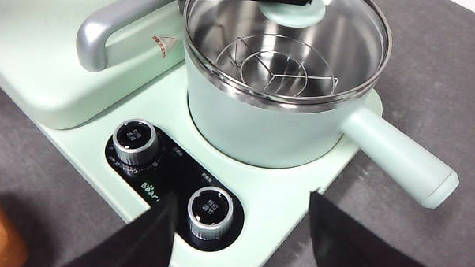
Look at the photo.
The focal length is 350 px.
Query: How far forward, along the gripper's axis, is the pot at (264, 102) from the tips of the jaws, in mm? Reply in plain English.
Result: 115 millimeters ahead.
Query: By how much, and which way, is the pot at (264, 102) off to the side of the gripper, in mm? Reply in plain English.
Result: Probably 14 millimeters right.
